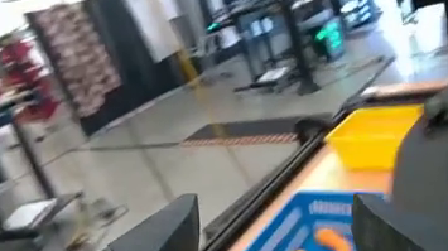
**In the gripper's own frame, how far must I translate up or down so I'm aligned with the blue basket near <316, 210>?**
Down: 18.3 cm.

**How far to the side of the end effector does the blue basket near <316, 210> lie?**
Right: 7.2 cm.

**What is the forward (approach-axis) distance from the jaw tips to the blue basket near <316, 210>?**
Approximately 32.9 cm.

